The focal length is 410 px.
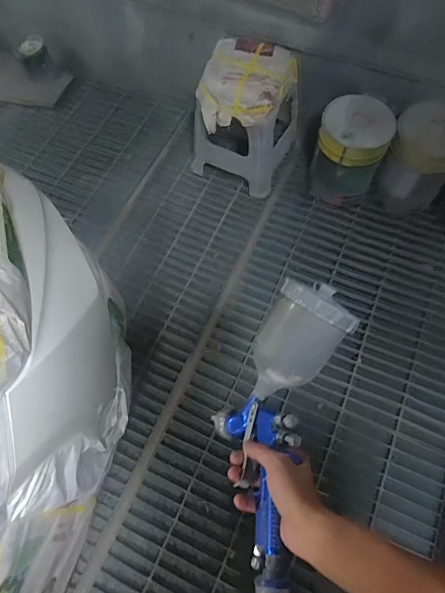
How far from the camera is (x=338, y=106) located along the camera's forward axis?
4.665ft

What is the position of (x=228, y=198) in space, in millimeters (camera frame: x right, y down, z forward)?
(25, -411, 1719)

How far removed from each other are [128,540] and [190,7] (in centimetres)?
192.5

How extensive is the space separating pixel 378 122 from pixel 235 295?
77.8cm

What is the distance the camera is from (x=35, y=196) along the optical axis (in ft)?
3.176

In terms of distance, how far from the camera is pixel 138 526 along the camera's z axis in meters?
1.273

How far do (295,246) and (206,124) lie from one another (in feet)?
1.874

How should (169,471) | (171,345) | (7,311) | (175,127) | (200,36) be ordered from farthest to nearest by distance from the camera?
1. (175,127)
2. (200,36)
3. (171,345)
4. (169,471)
5. (7,311)

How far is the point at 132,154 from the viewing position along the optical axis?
1857mm

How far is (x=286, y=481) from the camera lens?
1.392 ft

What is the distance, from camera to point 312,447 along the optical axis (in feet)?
4.319

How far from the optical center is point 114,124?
6.359 ft

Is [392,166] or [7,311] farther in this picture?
[392,166]

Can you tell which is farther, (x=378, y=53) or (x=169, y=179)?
(x=169, y=179)

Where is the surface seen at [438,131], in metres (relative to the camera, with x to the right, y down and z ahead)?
(0.735, -0.562, 1.395)

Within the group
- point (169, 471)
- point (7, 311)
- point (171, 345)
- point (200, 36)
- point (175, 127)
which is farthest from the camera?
point (175, 127)

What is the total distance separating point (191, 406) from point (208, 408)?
0.061 m

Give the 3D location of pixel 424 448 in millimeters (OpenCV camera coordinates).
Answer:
(651, 489, 1316)

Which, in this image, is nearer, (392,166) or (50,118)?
(392,166)

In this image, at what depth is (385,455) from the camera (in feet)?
4.317

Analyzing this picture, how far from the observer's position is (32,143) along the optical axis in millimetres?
1884

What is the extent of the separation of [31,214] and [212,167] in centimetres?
100.2

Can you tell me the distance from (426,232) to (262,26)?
39.33 inches
